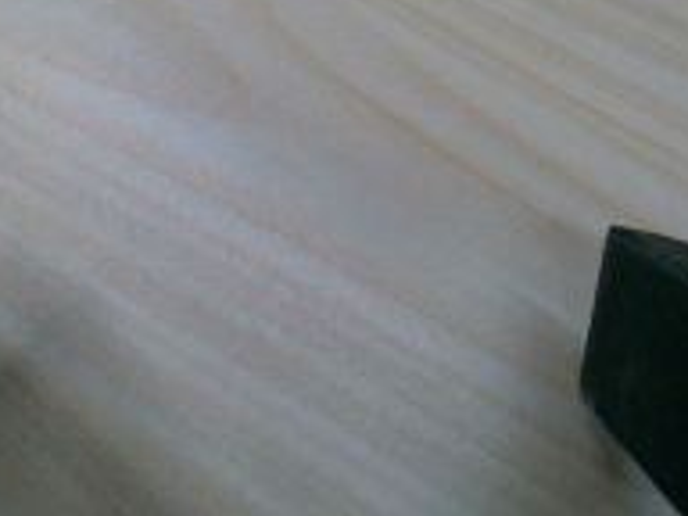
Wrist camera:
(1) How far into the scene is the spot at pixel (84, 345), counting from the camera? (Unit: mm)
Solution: ~103 millimetres
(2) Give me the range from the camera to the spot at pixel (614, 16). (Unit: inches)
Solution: ~5.5 inches
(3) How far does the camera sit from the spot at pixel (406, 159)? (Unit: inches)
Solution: ~4.8 inches
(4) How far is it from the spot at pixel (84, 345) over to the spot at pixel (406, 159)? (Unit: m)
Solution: ~0.056 metres
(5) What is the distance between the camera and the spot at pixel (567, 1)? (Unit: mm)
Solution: ~140 millimetres
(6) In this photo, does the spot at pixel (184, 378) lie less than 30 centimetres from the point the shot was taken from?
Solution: Yes
